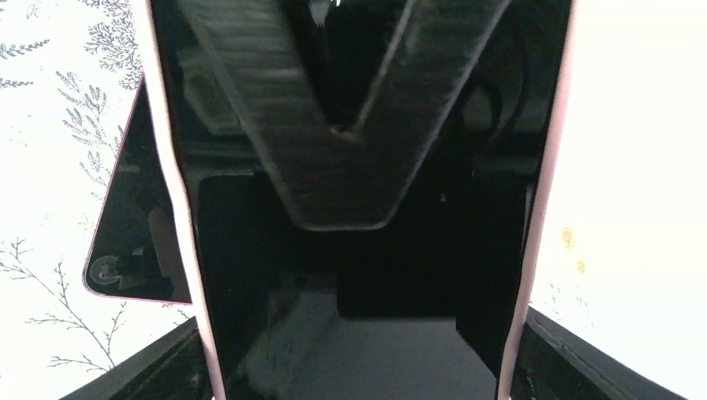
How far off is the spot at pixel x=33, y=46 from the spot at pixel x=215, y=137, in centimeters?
21.8 cm

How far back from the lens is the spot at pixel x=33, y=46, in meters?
0.200 m

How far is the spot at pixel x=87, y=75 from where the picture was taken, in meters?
0.210 m

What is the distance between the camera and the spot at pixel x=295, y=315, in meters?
0.082 m

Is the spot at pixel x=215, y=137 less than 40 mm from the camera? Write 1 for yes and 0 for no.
0

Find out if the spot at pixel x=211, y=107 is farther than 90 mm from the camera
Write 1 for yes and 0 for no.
0

